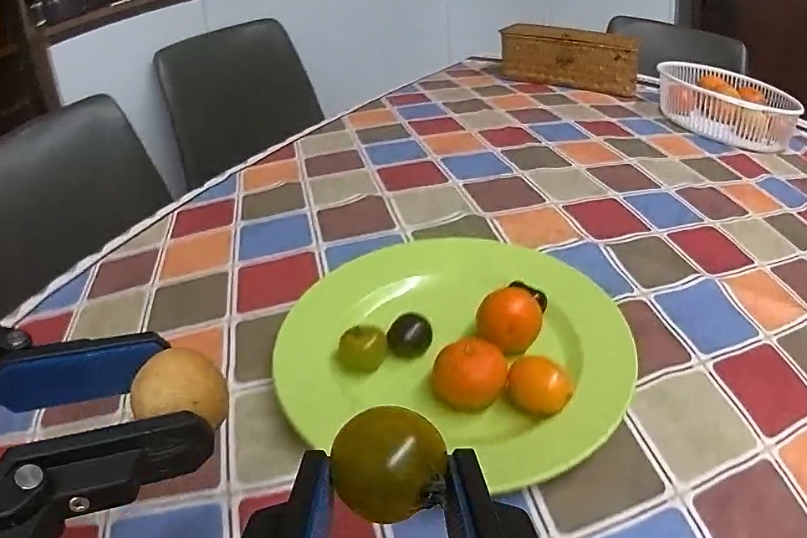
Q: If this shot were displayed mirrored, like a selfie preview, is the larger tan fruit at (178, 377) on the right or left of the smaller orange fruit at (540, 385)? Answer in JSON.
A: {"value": "right"}
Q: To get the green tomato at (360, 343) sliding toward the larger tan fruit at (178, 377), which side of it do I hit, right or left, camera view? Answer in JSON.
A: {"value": "right"}
